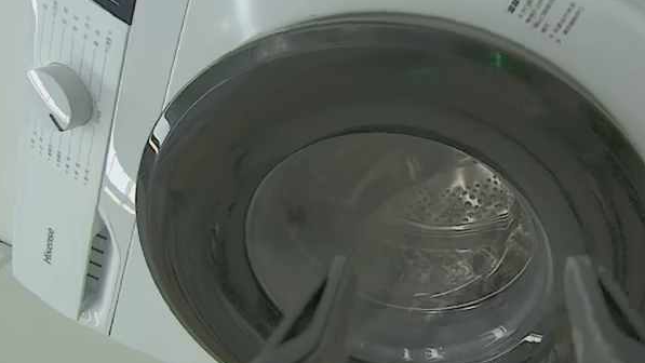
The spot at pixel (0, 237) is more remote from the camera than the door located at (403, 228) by 1.22 m.
